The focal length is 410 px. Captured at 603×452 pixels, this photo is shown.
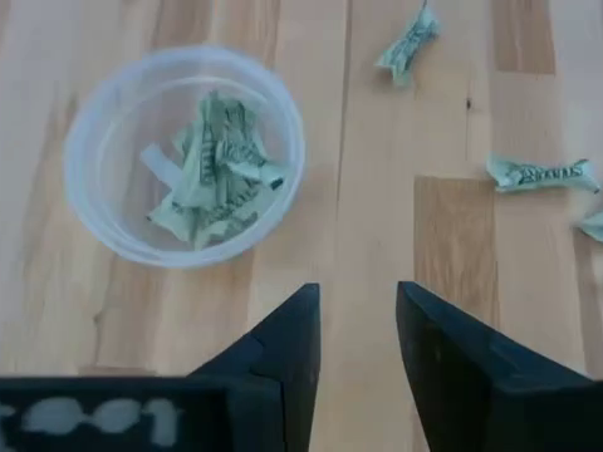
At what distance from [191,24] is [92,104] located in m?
0.109

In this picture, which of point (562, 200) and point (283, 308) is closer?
point (283, 308)

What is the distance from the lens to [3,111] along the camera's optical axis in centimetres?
25.7

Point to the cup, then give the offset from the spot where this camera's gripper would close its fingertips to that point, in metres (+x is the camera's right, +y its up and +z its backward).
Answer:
[184,158], offset (-0.078, 0.056, -0.110)

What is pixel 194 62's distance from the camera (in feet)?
0.658

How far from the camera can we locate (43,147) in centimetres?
24.9

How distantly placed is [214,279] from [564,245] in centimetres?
19.5

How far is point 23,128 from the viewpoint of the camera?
253mm

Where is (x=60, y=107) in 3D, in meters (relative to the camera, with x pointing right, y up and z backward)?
(-0.146, 0.072, -0.256)

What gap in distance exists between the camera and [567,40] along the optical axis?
25.4cm

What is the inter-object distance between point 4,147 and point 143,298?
0.128 metres

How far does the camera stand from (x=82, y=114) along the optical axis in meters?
0.192

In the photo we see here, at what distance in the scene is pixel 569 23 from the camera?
0.257 m

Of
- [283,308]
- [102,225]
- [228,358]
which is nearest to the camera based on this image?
[228,358]

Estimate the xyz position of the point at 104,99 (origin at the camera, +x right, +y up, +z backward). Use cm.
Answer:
(-9.1, 5.9, -19.5)

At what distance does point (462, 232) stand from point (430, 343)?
0.159 m

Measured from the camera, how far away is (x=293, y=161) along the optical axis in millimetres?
181
